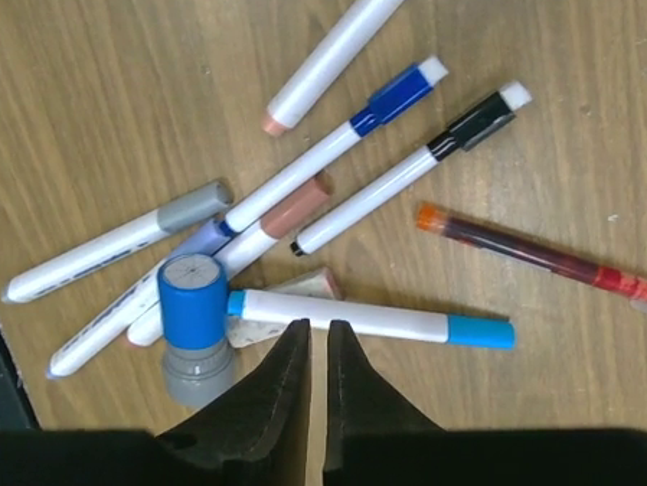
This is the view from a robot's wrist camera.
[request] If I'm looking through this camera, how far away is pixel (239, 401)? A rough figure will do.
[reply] 9 cm
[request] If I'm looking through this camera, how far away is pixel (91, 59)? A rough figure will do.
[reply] 24 cm
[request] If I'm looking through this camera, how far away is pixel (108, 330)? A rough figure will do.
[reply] 27 cm
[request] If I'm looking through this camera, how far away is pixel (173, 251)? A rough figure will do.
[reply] 25 cm
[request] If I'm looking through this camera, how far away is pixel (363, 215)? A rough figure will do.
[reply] 23 cm
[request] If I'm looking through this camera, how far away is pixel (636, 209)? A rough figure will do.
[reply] 22 cm
